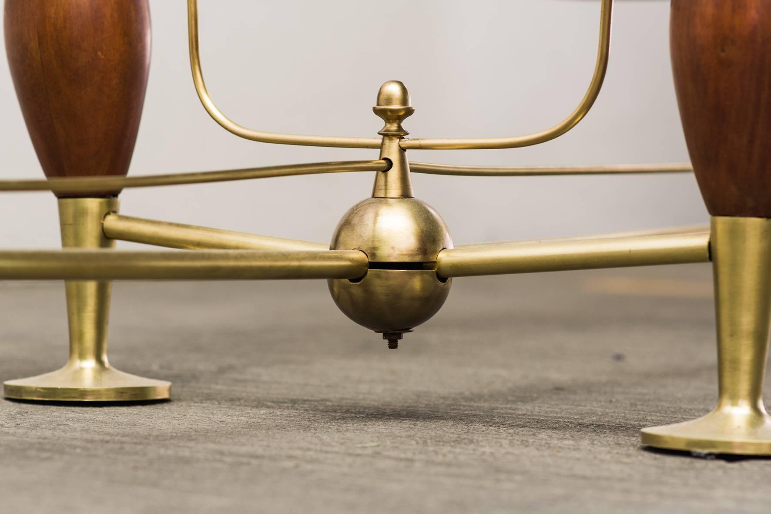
Determine whether the curved brass rod seen at x=546, y=169 is positioned at a distance of less than 600 mm from the camera.
no
How far does the brass finial seen at x=393, y=108 lie from the point of view of this shot? Report lengths in mm. Reply in plain English.
The depth of the brass finial seen at x=393, y=108 is 919 mm.
Find the depth of the spot at pixel x=742, y=149. Report lengths in mm. Reply in plain English.
The spot at pixel x=742, y=149 sits 821 mm from the camera.
From where this photo was taken, how far away is the brass sphere hub seen at x=392, y=264? Report lengths in mm. Reply in plain English.
The brass sphere hub seen at x=392, y=264 lies at roughly 883 mm from the camera.
Estimate how far the brass sphere hub seen at x=392, y=264 lies from the brass table base seen at x=86, y=387 in the physical scene. Report lengths in mm. Reply in plain English.
The actual distance between the brass table base seen at x=86, y=387 and the brass sphere hub seen at x=392, y=264 is close to 228 mm.
Range to the brass table base seen at x=86, y=387? Report lengths in mm. Reply in plain English.
The distance between the camera and the brass table base seen at x=86, y=387 comes out to 1001 mm.
